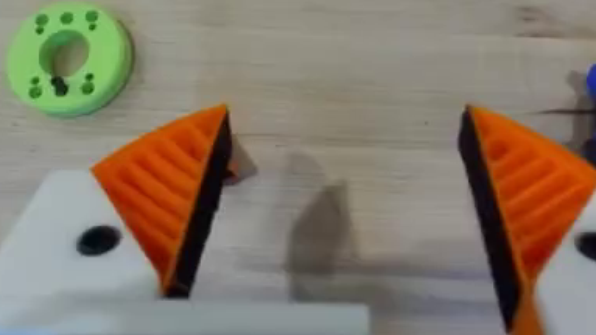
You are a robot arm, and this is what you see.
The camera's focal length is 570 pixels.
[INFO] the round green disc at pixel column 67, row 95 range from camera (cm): 41.3
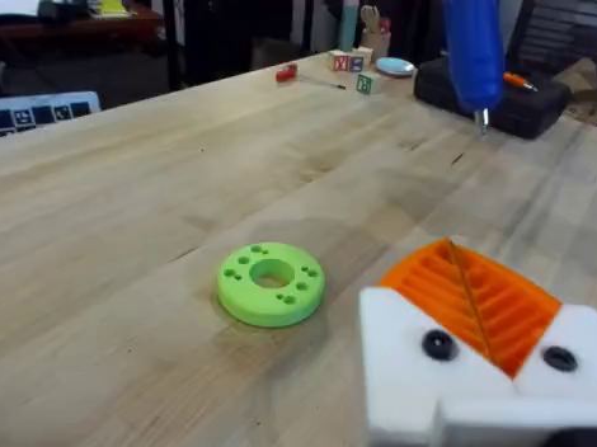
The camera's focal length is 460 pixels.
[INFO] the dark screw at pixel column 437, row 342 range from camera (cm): 11.2
